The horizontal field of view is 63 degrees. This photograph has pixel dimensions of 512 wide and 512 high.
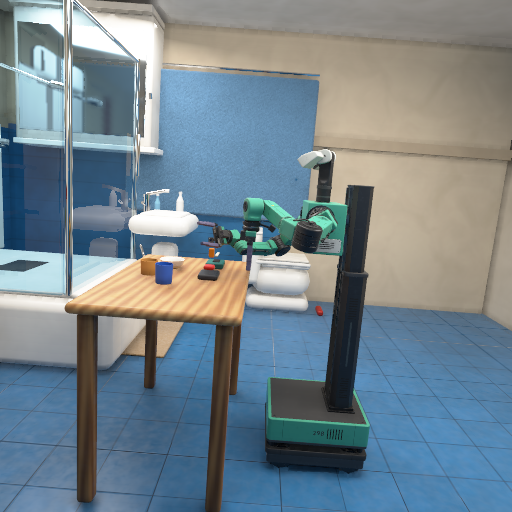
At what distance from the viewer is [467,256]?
4450 mm

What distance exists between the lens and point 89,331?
143.7 cm

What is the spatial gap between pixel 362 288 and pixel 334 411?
22.42 inches

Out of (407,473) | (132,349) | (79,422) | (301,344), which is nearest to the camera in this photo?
(79,422)

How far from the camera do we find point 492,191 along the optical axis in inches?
170.45

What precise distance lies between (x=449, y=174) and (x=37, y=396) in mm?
4101

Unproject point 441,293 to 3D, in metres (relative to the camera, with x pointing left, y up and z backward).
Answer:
(-2.006, -0.406, -4.525)

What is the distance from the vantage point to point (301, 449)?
180.4cm

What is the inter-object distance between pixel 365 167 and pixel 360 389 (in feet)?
8.149

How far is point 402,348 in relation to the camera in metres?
3.359

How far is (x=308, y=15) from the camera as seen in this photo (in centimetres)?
368.1

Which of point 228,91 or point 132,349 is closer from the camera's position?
point 132,349

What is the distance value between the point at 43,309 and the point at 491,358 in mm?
3257

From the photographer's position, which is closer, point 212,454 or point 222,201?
point 212,454

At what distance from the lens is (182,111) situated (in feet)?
13.553

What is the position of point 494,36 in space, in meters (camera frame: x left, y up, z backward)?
(-2.188, 2.014, -3.839)

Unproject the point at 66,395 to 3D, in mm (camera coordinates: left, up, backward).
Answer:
(1037, -764, -2290)

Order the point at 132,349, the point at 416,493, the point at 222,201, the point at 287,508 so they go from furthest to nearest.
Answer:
the point at 222,201 → the point at 132,349 → the point at 416,493 → the point at 287,508

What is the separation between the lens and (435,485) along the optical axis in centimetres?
179.7

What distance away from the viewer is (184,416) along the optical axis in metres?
2.174

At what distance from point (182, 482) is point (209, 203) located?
2.967m

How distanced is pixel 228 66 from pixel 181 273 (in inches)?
117.11

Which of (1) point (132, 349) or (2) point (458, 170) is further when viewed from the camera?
(2) point (458, 170)
